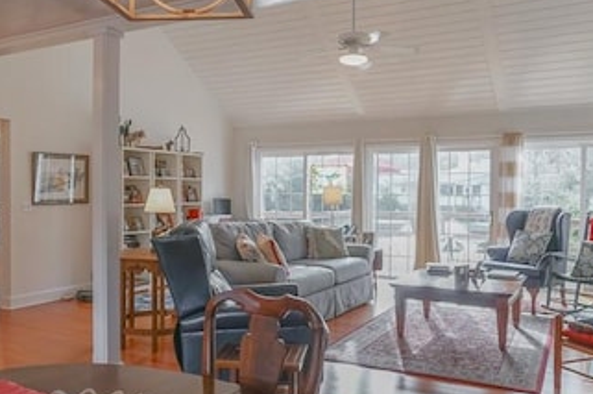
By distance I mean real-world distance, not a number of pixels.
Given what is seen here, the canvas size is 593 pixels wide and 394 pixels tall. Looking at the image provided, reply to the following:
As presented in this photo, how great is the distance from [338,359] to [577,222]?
15.4ft

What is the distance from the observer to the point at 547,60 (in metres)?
6.41

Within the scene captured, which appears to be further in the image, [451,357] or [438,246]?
[438,246]

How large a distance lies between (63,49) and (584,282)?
6.20m

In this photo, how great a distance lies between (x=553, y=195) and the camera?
290 inches

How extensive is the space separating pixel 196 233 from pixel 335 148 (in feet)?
17.2

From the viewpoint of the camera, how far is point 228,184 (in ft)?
30.2

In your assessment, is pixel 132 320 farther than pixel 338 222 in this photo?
No

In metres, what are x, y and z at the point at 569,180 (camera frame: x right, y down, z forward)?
(3.53, -0.20, 7.26)

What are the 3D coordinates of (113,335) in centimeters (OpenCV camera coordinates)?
(-114, 87, 344)

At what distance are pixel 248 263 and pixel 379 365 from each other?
1395 mm

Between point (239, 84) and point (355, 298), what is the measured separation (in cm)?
394

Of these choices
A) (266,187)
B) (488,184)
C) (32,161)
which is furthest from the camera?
(266,187)

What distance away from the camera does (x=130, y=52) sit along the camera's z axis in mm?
7140

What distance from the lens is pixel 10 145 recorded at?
5.79 meters

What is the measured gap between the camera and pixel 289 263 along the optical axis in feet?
18.7

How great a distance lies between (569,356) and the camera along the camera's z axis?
4.36 m

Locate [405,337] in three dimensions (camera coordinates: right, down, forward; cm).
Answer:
(90, 117, 460)

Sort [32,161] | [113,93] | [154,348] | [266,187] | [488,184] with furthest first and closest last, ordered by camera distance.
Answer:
1. [266,187]
2. [488,184]
3. [32,161]
4. [154,348]
5. [113,93]

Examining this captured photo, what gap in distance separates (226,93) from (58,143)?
291 centimetres

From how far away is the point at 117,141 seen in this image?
140 inches

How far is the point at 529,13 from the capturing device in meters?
5.85

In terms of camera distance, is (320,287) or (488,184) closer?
(320,287)
